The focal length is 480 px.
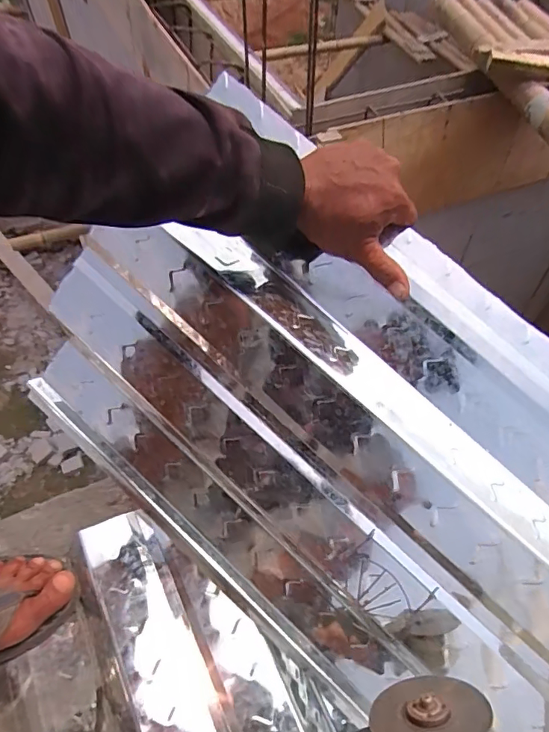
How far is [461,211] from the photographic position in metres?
1.475

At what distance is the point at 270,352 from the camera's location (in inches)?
16.58

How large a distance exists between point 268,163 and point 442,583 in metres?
0.360

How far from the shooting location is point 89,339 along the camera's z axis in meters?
0.489

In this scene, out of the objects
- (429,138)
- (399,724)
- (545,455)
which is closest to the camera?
(399,724)

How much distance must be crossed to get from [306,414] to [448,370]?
132 mm

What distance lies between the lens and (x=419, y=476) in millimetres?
380

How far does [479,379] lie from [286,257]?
0.212 metres

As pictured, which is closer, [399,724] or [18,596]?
[399,724]

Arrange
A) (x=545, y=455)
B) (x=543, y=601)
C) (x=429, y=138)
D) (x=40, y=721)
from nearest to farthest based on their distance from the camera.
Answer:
(x=543, y=601) < (x=545, y=455) < (x=40, y=721) < (x=429, y=138)

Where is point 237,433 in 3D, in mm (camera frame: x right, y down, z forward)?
(-32, 66, 435)

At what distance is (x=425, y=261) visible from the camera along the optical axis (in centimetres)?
42.8

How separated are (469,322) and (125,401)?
1.180ft

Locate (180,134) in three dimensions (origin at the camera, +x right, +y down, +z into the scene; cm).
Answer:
(-5.9, -14.5, 34.4)

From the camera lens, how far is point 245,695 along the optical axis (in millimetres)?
421

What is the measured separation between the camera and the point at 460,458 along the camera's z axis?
1.271ft

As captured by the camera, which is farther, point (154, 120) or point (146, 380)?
point (146, 380)

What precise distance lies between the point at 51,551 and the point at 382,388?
1.437 feet

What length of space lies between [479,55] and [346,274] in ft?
3.522

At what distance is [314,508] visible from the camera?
409 mm

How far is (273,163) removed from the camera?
1.264ft

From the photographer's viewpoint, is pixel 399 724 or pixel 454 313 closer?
pixel 399 724

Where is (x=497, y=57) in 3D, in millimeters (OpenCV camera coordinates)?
(511, -680, 1177)
